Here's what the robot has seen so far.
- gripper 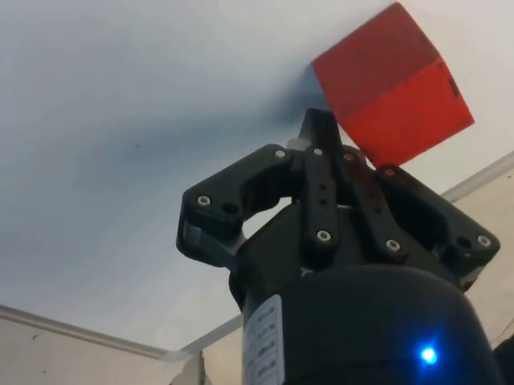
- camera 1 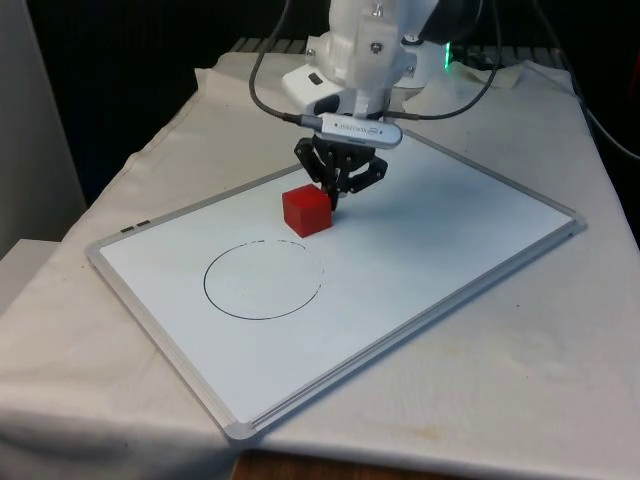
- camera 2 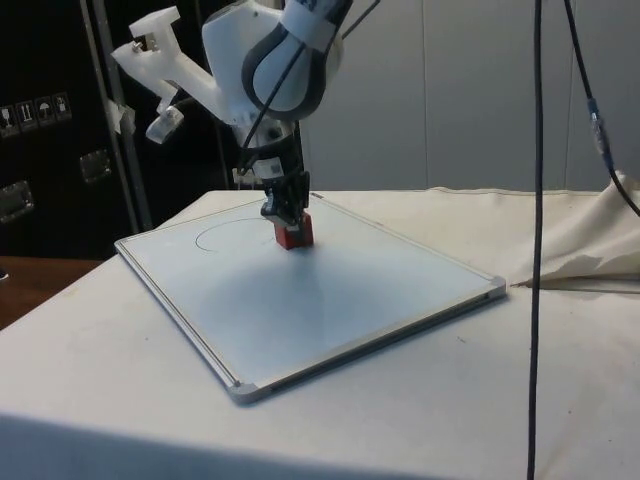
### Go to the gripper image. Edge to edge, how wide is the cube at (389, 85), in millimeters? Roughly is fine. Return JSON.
{"value_mm": 51}

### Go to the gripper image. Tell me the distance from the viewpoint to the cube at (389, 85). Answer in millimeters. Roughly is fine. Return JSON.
{"value_mm": 193}

